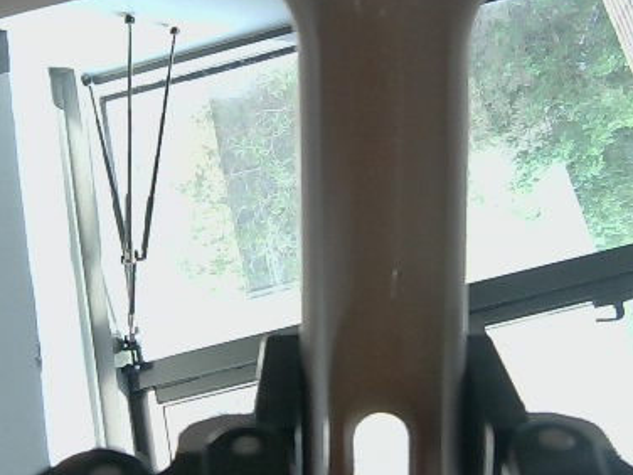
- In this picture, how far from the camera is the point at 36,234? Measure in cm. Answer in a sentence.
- The camera sees the point at 36,234 at a depth of 156.2 centimeters.
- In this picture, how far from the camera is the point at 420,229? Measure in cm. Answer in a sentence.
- The camera sees the point at 420,229 at a depth of 13.9 centimeters.
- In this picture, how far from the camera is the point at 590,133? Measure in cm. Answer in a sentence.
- The camera sees the point at 590,133 at a depth of 167.1 centimeters.
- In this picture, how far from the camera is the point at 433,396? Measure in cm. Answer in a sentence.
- The camera sees the point at 433,396 at a depth of 14.0 centimeters.
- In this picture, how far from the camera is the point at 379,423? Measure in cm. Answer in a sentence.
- The camera sees the point at 379,423 at a depth of 14.1 centimeters.
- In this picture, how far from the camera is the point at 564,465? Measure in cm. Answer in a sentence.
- The camera sees the point at 564,465 at a depth of 10.4 centimeters.
